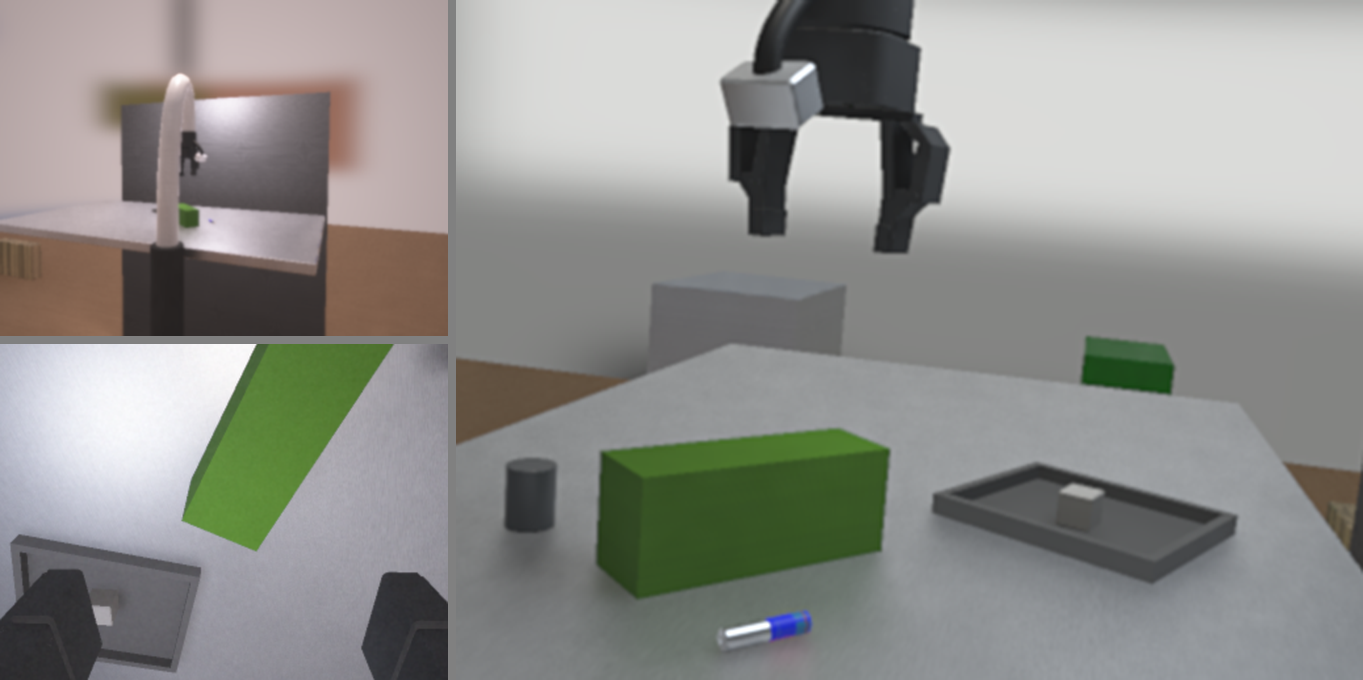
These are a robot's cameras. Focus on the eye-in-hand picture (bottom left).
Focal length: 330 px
Tell me if the cube located at (104, 605) is nearer to the camera than 190 millimeters.
No.

Depth to the tray located at (138, 597), please. Roughly is fine.
The camera's distance to the tray located at (138, 597) comes out to 314 millimeters.

what is the distance from camera to the spot at pixel (301, 567) minus the distance to the spot at pixel (318, 486)
Roughly is fine.
The front-to-back separation from the spot at pixel (318, 486) back to the spot at pixel (301, 567) is 39 millimeters.

Is the spot at pixel (334, 529) located more distant from the camera compared to the block located at (296, 388)?
Yes.

How far does the camera sit from the spot at pixel (376, 562)? Roughly is fine.
The estimated depth of the spot at pixel (376, 562) from the camera is 297 millimeters.

